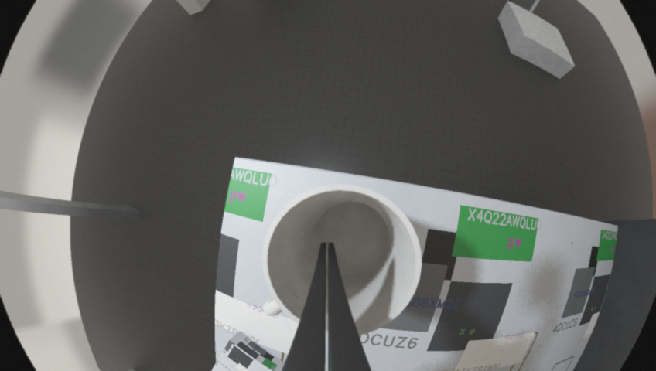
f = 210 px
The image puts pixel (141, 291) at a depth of 118.6 cm.
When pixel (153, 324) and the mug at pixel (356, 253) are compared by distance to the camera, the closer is the mug at pixel (356, 253).
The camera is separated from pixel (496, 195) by 89.4 cm.
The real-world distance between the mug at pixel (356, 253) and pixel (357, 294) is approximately 5.7 cm.
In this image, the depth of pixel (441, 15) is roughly 106.8 cm.
